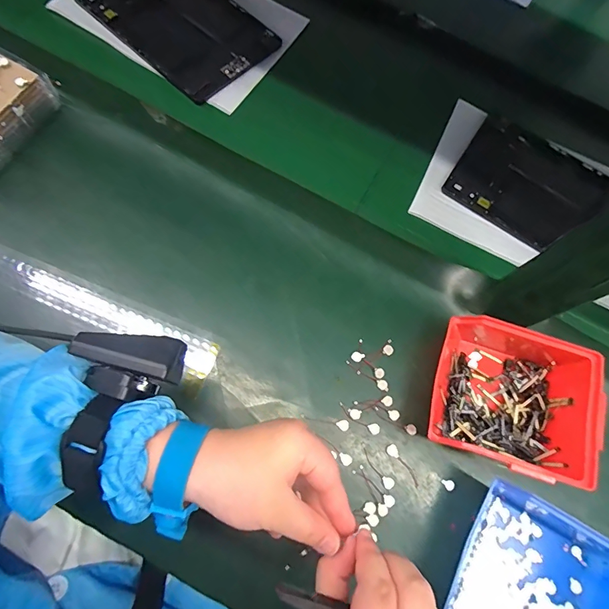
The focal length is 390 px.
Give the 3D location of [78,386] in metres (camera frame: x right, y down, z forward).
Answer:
(-0.142, 0.051, 0.242)

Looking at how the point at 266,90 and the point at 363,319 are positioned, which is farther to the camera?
the point at 266,90

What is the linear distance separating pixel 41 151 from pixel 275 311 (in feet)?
1.065

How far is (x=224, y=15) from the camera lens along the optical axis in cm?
51.7

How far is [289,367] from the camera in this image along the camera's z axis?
0.403 m

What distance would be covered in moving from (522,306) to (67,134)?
1.718 feet

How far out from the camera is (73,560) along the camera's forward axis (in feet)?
1.187

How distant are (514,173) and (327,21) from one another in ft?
1.059

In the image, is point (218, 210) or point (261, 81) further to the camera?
point (261, 81)

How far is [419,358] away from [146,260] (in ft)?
1.084

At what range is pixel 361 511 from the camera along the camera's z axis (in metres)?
0.356

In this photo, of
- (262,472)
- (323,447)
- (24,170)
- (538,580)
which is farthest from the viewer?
(24,170)

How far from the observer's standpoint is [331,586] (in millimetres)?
234

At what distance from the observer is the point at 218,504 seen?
0.733 ft

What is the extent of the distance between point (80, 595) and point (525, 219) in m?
0.615

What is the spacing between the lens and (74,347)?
254mm

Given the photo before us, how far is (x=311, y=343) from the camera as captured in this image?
0.411 metres

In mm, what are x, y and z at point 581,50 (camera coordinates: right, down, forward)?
(508, -468, 734)

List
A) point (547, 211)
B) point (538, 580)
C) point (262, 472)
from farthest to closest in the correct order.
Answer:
point (547, 211), point (538, 580), point (262, 472)

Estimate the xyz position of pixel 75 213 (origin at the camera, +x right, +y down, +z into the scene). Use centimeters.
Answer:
(-27.8, -11.0, 46.6)

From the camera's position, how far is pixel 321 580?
9.34 inches

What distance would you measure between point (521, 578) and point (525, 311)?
23.8cm

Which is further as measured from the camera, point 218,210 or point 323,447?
point 218,210
